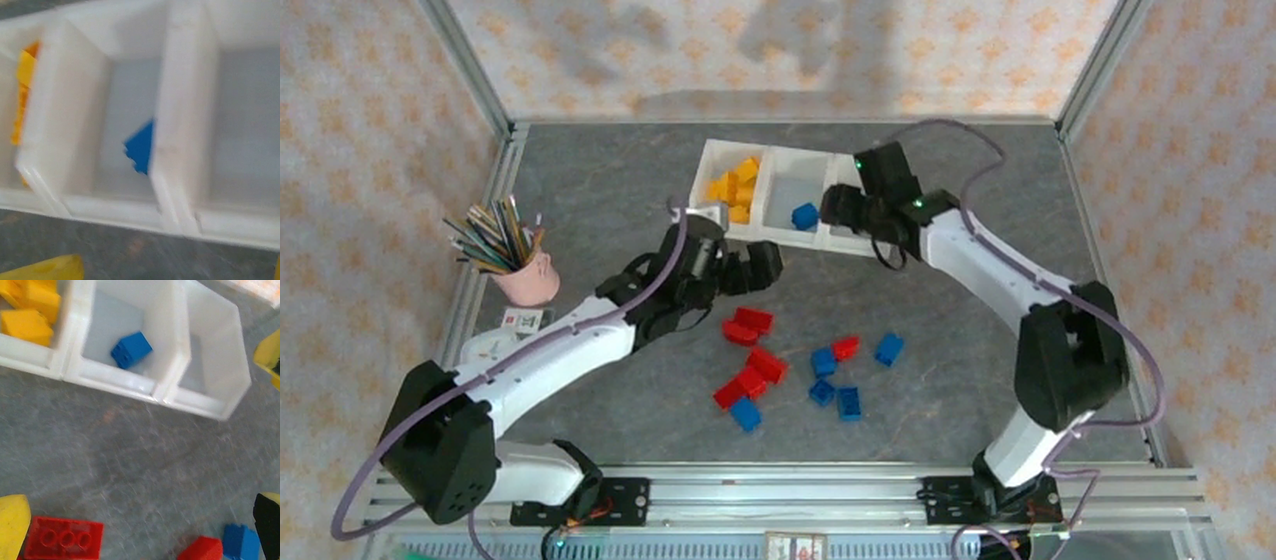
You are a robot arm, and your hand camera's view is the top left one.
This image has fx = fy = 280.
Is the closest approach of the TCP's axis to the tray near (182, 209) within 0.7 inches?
no
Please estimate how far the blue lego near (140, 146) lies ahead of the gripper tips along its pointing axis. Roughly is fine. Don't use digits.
six inches
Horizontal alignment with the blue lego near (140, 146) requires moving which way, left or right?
left
